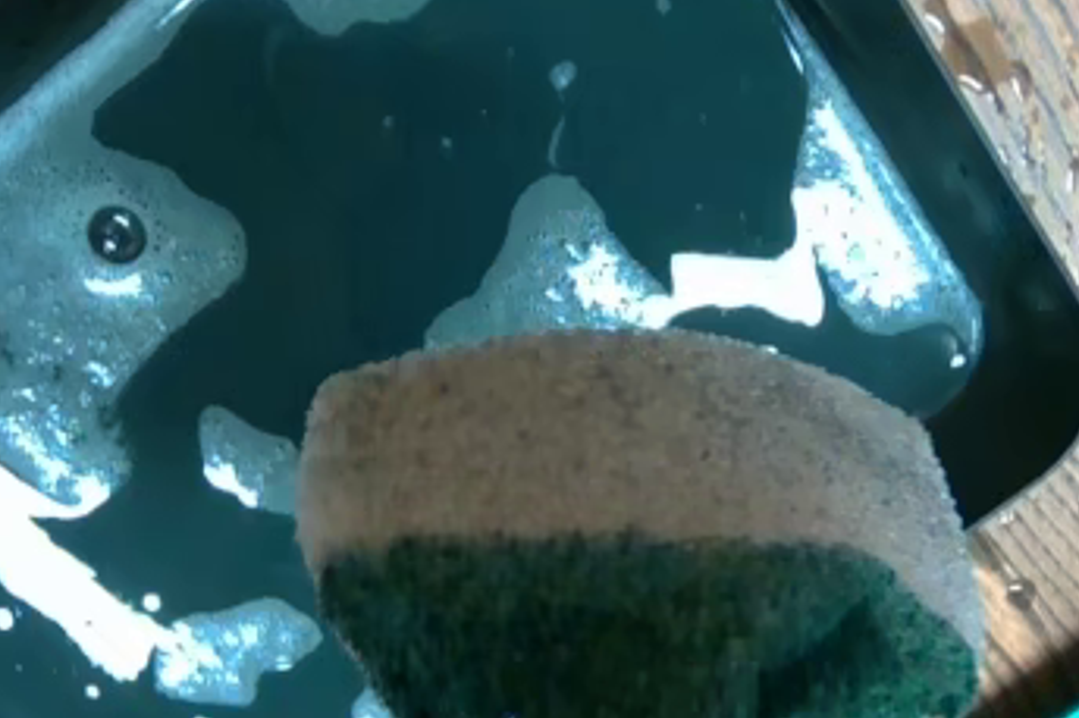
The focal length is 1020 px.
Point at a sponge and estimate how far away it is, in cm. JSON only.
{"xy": [628, 522], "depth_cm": 6.9}
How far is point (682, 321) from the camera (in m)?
0.23
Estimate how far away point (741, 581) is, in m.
0.07
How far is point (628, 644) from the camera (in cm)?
6.8
